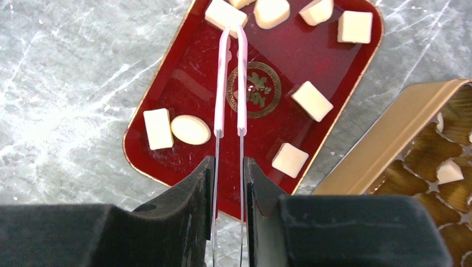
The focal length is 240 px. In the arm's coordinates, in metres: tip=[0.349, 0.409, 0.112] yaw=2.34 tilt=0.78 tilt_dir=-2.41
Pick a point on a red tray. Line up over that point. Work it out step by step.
Red tray: pixel (297, 55)
Spot straight below the gripper: (231, 142)
Error right in the picture: about 0.064 m
Error up in the picture: about 0.087 m
Picture right, in the arm's axes = (cos(yaw), sin(yaw)) = (cos(2.34), sin(2.34)) = (-0.696, 0.718)
Picture up, in the arm's axes = (-sin(yaw), cos(yaw)) = (-0.718, -0.696)
Move = error right * picture right + error up * picture up = 0.064 * (-0.696, 0.718) + 0.087 * (-0.718, -0.696) = (-0.107, -0.015) m
Goal = tip + move = (0.349, 0.409) + (-0.107, -0.015) = (0.242, 0.394) m
Length of the move = sqrt((-0.107)^2 + (-0.015)^2) = 0.108 m
Lined up before moving (within 0.02 m)? 0.108 >= 0.02, so no
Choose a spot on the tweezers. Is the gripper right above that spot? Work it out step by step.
Tweezers: pixel (223, 53)
Spot straight below the gripper: (231, 142)
Error right in the picture: about -0.005 m
Error up in the picture: about 0.075 m
Picture right, in the arm's axes = (cos(yaw), sin(yaw)) = (cos(2.34), sin(2.34)) = (-0.696, 0.718)
Picture up, in the arm's axes = (-sin(yaw), cos(yaw)) = (-0.718, -0.696)
Move = error right * picture right + error up * picture up = -0.005 * (-0.696, 0.718) + 0.075 * (-0.718, -0.696) = (-0.050, -0.056) m
Goal = tip + move = (0.349, 0.409) + (-0.050, -0.056) = (0.299, 0.353) m
Length of the move = sqrt((-0.050)^2 + (-0.056)^2) = 0.075 m
Lined up (within 0.02 m)? 0.075 >= 0.02, so no
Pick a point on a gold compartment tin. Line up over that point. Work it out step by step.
Gold compartment tin: pixel (392, 161)
Spot straight below the gripper: (231, 142)
Error right in the picture: about 0.135 m
Error up in the picture: about -0.010 m
Picture right, in the arm's axes = (cos(yaw), sin(yaw)) = (cos(2.34), sin(2.34)) = (-0.696, 0.718)
Picture up, in the arm's axes = (-sin(yaw), cos(yaw)) = (-0.718, -0.696)
Move = error right * picture right + error up * picture up = 0.135 * (-0.696, 0.718) + (-0.010) * (-0.718, -0.696) = (-0.087, 0.104) m
Goal = tip + move = (0.349, 0.409) + (-0.087, 0.104) = (0.262, 0.513) m
Length of the move = sqrt((-0.087)^2 + 0.104^2) = 0.136 m
Lined up before moving (within 0.02 m)? 0.136 >= 0.02, so no
